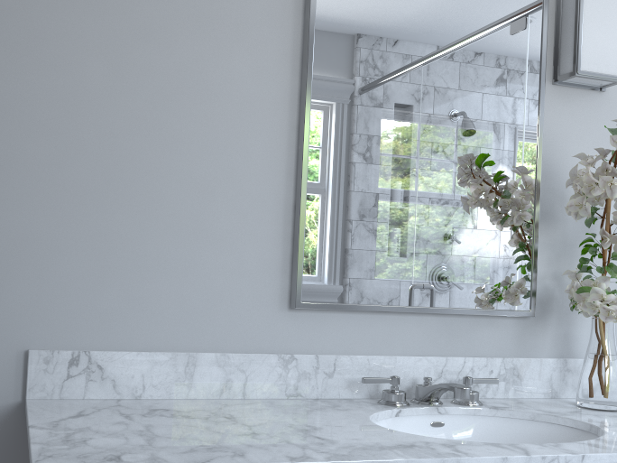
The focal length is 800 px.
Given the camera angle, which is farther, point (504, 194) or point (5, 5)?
point (504, 194)

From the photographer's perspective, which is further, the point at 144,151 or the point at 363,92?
the point at 363,92

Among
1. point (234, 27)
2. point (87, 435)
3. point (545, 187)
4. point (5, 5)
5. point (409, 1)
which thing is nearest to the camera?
point (87, 435)

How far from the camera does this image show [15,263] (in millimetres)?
1754

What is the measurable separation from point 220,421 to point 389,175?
0.79m

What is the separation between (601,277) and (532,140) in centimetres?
42

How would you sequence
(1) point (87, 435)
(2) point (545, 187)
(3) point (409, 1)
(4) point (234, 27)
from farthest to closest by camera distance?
1. (2) point (545, 187)
2. (3) point (409, 1)
3. (4) point (234, 27)
4. (1) point (87, 435)

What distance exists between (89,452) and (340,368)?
0.84 meters

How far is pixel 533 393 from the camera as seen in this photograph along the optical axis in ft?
7.19

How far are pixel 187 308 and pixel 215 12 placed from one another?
0.71 meters

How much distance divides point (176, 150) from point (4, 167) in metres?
0.39

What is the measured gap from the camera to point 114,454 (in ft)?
4.19

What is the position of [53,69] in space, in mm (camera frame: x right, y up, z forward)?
(-576, 365, 1797)

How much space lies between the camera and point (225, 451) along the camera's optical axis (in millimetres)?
1343

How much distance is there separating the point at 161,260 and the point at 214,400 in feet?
1.16

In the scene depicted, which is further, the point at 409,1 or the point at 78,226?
the point at 409,1

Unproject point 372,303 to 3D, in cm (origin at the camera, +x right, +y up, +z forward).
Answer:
(16, -18, 202)

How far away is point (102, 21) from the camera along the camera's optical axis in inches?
72.4

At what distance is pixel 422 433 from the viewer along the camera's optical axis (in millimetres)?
1938

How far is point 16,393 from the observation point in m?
1.74

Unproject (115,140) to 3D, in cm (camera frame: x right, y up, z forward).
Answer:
(-45, 21, 184)

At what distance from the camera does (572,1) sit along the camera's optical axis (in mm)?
2227

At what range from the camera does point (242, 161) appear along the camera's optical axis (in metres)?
1.94
